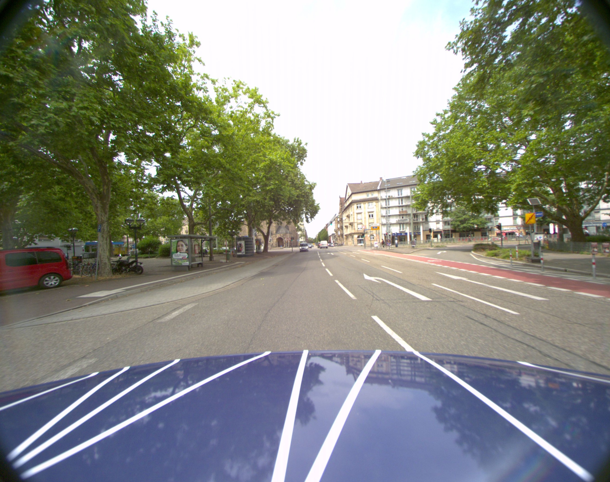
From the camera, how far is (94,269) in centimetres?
1323

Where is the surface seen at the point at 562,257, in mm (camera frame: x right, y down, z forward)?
(17244, 944, 14423)

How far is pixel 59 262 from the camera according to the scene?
9511 millimetres

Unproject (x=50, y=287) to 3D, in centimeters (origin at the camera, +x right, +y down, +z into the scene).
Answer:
(-1095, 189, 919)

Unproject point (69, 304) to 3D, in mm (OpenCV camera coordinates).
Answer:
(-7430, 1921, 6728)

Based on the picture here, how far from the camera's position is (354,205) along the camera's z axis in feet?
245

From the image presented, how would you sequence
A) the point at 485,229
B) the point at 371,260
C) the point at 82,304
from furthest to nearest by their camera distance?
1. the point at 485,229
2. the point at 371,260
3. the point at 82,304

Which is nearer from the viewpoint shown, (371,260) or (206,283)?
(206,283)

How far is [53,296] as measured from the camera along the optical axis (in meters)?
7.98

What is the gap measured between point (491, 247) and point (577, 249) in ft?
21.5

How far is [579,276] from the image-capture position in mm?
8648

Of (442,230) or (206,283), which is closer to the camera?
(206,283)

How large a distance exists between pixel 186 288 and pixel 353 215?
6998 centimetres

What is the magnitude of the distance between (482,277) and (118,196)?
29794mm

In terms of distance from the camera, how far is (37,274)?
8.84 meters

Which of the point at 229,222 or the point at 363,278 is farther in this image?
the point at 229,222

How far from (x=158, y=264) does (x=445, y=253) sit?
30446 mm

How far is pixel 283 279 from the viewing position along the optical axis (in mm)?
10418

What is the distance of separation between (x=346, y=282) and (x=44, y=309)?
9.70m

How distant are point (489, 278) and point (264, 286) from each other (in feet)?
30.1

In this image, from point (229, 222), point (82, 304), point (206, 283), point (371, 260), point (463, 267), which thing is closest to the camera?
point (82, 304)

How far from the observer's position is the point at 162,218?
5871 cm

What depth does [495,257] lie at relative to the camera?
16.0 meters
